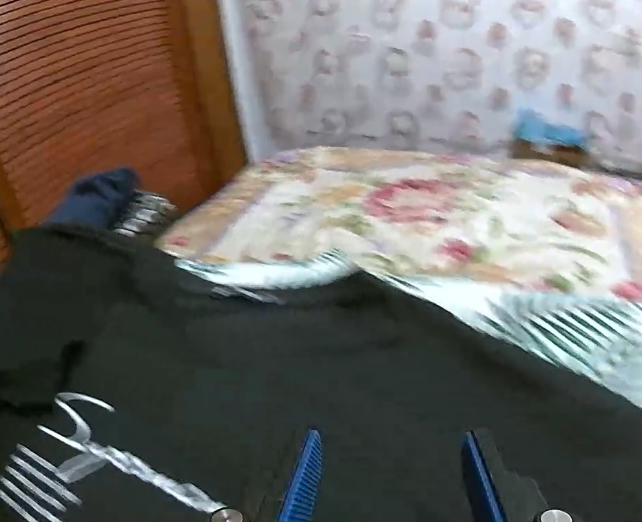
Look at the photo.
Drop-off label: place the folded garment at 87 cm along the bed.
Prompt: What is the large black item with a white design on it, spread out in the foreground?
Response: It is a black garment that looks like a T-shirt.

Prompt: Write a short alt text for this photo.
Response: A gripper reaches over dark clothing laid out on a bed with floral bedding.

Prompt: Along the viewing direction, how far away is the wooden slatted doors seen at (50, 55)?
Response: 2.6 ft

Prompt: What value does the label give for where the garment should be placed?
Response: The label says it should be placed at 87 cm.

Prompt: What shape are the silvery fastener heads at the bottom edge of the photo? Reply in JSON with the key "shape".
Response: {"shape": "round"}

